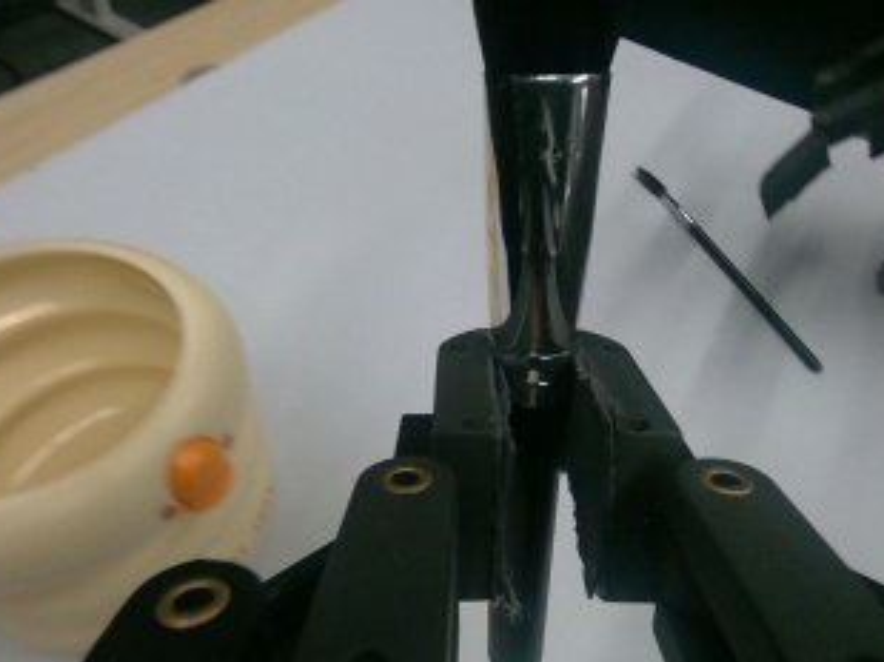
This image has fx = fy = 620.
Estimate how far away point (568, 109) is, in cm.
7.9
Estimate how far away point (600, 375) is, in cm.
9.4
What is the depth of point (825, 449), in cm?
30.2
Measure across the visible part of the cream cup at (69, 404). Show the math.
Actual size ≈ 12.3 cm
Edge pixels: (69, 243), (69, 649)
Apparent size = 649 − 243 = 406 px
